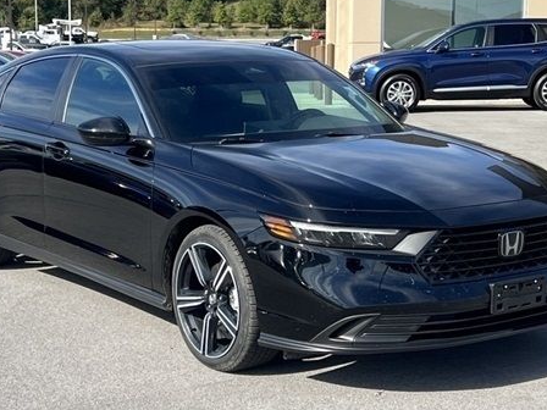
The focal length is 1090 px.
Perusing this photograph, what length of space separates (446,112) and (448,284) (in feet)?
54.8

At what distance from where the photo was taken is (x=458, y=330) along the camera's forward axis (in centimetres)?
478

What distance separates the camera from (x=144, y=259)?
224 inches

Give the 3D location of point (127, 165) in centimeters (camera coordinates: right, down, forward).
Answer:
(-78, -21, 582)

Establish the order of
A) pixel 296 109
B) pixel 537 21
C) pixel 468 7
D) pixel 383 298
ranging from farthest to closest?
pixel 468 7, pixel 537 21, pixel 296 109, pixel 383 298

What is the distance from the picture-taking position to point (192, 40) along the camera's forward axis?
23.4 ft

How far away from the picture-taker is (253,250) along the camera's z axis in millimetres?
4908

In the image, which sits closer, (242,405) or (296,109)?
(242,405)

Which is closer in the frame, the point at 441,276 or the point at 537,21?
the point at 441,276

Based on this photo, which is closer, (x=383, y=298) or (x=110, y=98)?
(x=383, y=298)

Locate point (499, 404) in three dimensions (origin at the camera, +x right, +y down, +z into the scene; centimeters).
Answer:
(98, 86, 471)

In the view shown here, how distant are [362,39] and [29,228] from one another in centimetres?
1976

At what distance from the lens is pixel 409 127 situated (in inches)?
259

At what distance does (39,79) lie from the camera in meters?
7.02

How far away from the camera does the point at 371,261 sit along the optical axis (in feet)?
15.3

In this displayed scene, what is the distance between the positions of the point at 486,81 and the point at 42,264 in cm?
1397

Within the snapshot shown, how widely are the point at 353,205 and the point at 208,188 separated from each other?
82 cm

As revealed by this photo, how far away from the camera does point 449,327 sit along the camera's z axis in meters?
4.76

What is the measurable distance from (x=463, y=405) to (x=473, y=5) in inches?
858

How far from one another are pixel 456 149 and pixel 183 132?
1458 millimetres

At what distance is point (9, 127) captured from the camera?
23.2 feet

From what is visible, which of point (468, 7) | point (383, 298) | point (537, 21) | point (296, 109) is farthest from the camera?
point (468, 7)

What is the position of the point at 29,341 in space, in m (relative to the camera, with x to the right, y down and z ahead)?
(-1.34, 0.75, 5.95)
